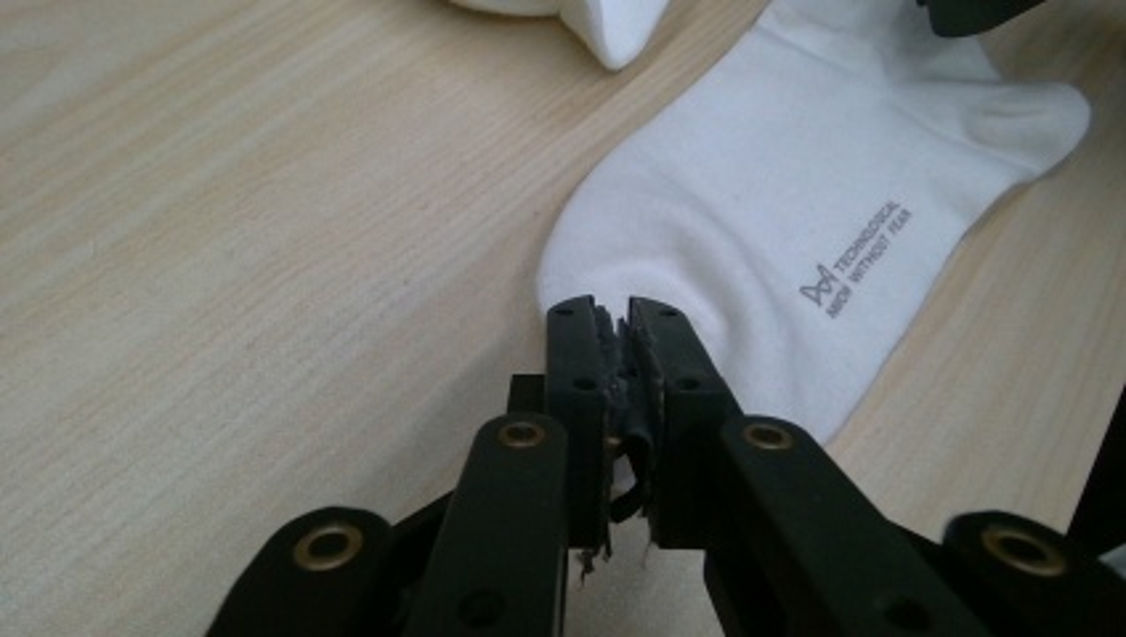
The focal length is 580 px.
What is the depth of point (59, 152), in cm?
12.3
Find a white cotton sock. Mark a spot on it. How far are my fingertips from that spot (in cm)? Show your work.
Where the fingertips would meet: at (612, 357), depth ≈ 11.4 cm
White cotton sock: at (776, 213), depth ≈ 14.7 cm
Forward = object depth - fingertip depth = 14.7 - 11.4 = 3.3 cm
Right of the fingertips ≈ 4.5 cm
Down from the fingertips ≈ -3.4 cm
Straight-line distance = sqrt(forward^2 + right^2 + down^2) = sqrt(3.3^2 + 4.5^2 + (-3.4)^2) = 6.5 cm
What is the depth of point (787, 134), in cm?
15.9
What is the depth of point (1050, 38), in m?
0.197
